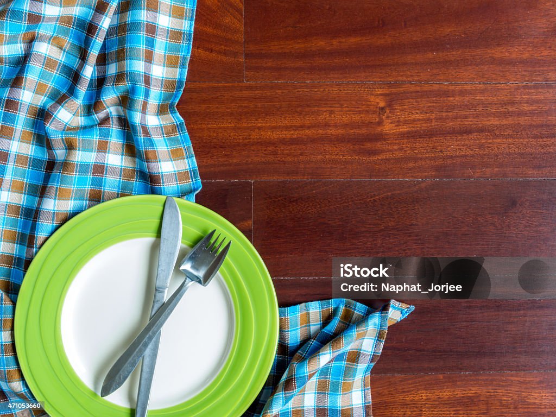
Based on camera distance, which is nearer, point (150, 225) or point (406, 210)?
point (150, 225)

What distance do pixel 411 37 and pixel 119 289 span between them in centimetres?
54

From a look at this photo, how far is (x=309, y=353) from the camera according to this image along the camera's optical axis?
1.93ft

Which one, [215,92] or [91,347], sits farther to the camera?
[215,92]

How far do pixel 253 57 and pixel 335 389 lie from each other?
1.60ft

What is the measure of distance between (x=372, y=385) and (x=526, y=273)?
0.29 metres

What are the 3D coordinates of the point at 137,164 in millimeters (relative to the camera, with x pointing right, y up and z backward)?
(-189, 60, -567)

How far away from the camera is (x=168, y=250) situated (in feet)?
1.67

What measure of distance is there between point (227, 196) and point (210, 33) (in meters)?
0.24

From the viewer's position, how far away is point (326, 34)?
0.62m

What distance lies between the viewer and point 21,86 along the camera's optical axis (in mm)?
546

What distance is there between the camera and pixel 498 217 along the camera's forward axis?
0.63 m

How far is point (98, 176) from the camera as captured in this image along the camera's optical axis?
553 millimetres

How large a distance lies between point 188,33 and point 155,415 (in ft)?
1.63

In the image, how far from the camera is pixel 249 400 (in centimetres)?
52

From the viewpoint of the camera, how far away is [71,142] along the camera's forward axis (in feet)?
1.80

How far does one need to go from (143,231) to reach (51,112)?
0.65 feet

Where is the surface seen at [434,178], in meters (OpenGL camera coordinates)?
(0.23, 0.04, -0.63)

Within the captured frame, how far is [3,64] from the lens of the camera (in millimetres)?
554

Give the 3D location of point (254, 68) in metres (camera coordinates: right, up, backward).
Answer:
(-0.03, 0.21, -0.62)
